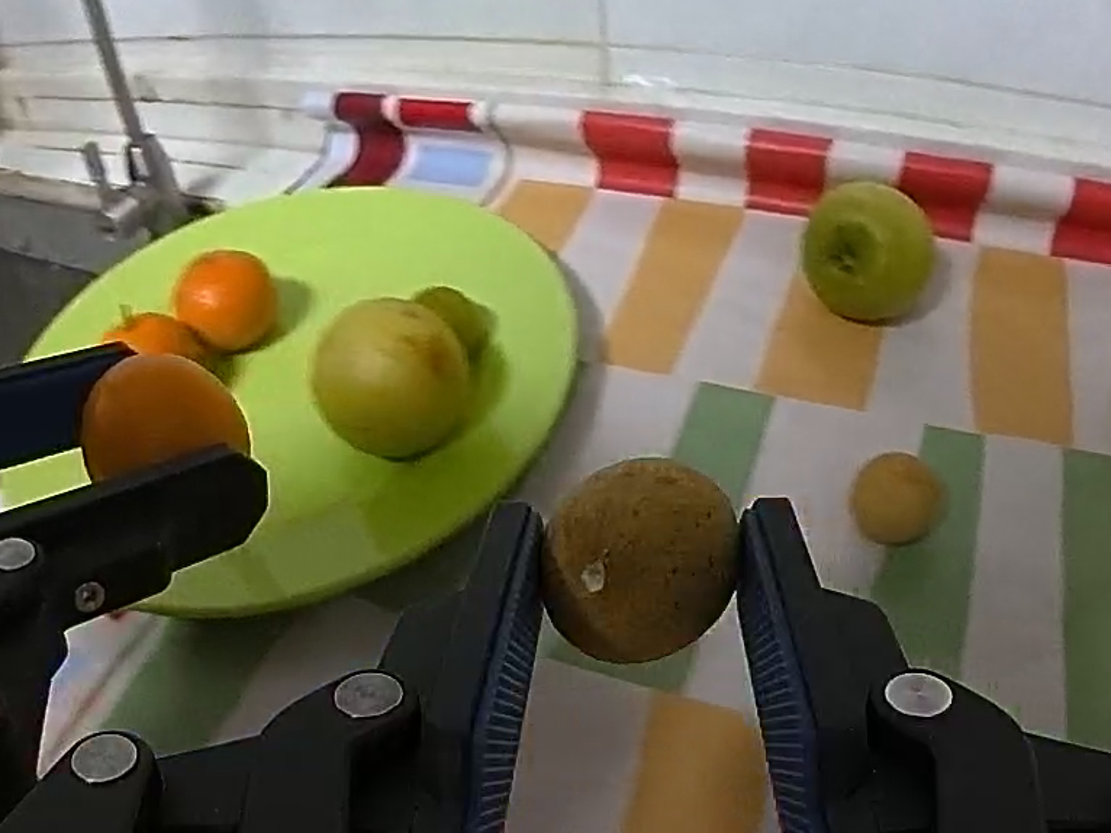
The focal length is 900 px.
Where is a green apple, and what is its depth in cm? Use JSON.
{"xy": [863, 240], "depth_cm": 30.3}
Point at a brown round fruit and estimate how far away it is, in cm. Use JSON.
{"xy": [638, 568], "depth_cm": 10.6}
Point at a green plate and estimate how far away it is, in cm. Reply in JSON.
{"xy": [348, 515], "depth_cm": 24.8}
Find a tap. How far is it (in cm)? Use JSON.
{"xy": [147, 208], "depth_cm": 39.7}
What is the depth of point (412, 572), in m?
0.245
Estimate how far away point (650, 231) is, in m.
0.378
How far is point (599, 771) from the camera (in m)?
0.195
